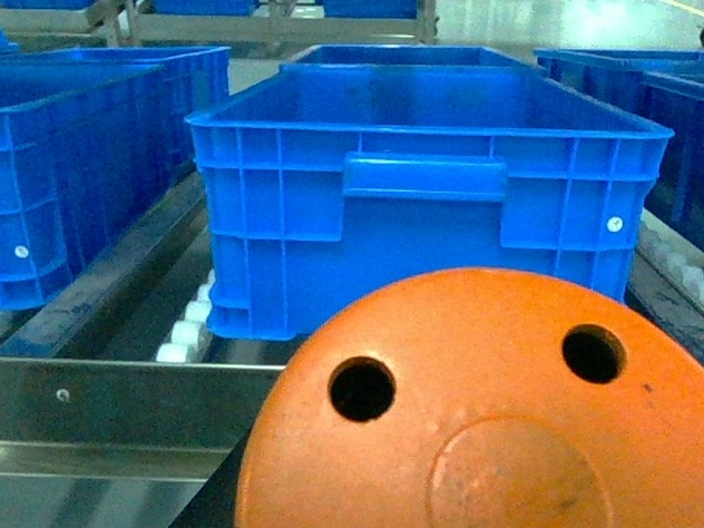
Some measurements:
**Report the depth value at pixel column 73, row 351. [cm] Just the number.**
44.4

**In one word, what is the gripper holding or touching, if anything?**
Nothing

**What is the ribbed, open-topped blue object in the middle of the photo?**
A storage crate

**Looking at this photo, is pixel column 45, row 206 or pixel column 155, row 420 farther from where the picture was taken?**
pixel column 45, row 206

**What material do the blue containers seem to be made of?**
Hard plastic

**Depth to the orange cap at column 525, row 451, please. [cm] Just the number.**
6.9

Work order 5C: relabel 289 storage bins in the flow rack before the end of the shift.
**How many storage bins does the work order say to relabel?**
The work order says to relabel 289 storage bins.

